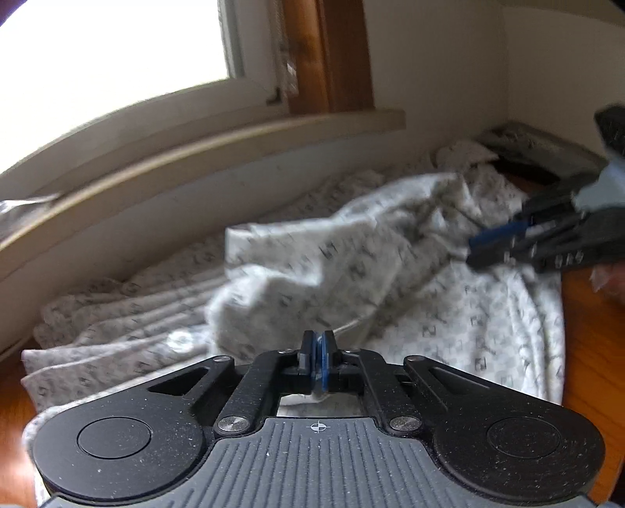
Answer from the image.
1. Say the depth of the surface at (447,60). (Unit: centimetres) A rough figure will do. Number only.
41
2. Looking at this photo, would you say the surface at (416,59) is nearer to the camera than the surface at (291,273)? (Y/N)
N
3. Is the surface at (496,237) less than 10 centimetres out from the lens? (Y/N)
N
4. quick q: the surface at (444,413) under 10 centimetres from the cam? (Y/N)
Y
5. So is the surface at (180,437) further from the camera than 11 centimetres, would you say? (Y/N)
N
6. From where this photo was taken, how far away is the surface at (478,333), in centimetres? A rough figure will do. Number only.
18
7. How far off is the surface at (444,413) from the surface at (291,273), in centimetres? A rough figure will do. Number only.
14
